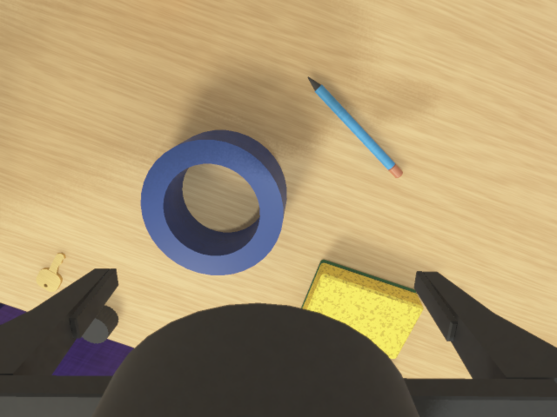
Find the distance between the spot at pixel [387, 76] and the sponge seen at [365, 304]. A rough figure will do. about 8 inches
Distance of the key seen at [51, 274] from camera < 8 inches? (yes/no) no
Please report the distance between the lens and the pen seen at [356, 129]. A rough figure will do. about 12 inches
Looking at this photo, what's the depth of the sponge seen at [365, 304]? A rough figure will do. about 13 inches
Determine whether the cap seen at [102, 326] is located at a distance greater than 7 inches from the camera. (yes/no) yes
